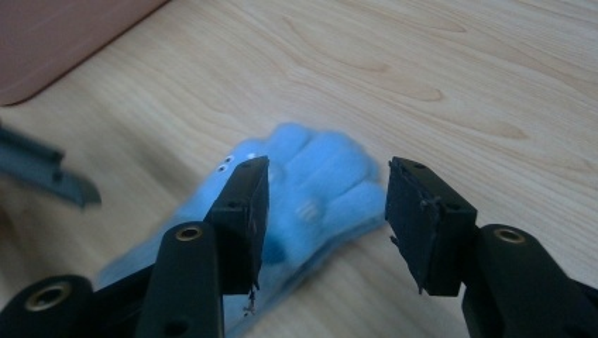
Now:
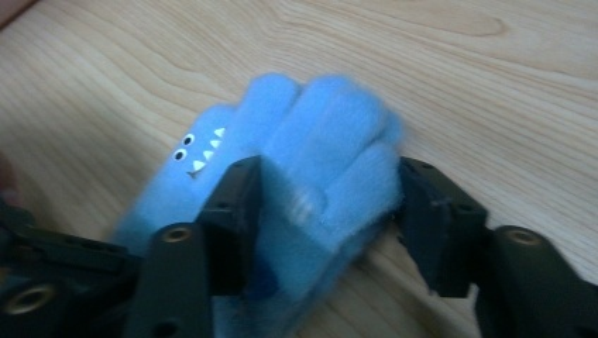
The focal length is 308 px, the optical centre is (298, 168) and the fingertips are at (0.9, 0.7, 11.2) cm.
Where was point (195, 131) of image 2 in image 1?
[235, 154]
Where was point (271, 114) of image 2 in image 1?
[289, 148]
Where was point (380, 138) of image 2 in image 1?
[367, 177]
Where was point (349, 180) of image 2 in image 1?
[343, 201]
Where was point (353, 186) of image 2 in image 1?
[346, 205]
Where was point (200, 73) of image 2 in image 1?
[229, 115]
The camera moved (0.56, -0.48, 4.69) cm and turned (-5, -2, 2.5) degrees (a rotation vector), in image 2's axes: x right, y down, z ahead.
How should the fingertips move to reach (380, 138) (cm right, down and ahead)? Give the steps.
Same point in image 1: (367, 177)
Lens distortion: small
Without the rotation = (367, 177) rotated by (5, 2, -2.5) degrees = (378, 147)
Parallax in y = 147 − 138 = 9 px, too small to triangulate
Depth ≈ 9.0 cm
Right of the camera = (x − centre x) × depth / focal length = (380 − 298) × 9.0 / 308 = 2.4 cm
Down from the camera = (y − centre y) × depth / focal length = (138 − 168) × 9.0 / 308 = -0.9 cm
Offset = (right, down, depth) − fingertips = (2.4, -0.9, 9.0) − (0.9, 0.7, 11.2) = (1.5, -1.6, -2.2) cm
Between the fingers? no
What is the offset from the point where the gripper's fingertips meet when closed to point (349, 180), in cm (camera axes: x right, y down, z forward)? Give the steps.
Same point in image 1: (343, 201)
Lens distortion: small
Without the rotation = (343, 201) rotated by (5, 2, -2.5) degrees = (355, 172)
Parallax in y = 172 − 180 = -8 px, too small to triangulate
Depth ≈ 8.3 cm
Right of the camera = (x − centre x) × depth / focal length = (349 − 298) × 8.3 / 308 = 1.4 cm
Down from the camera = (y − centre y) × depth / focal length = (180 − 168) × 8.3 / 308 = 0.3 cm
Offset = (right, down, depth) − fingertips = (1.4, 0.3, 8.3) − (0.9, 0.7, 11.2) = (0.5, -0.4, -2.9) cm
Between the fingers? maybe
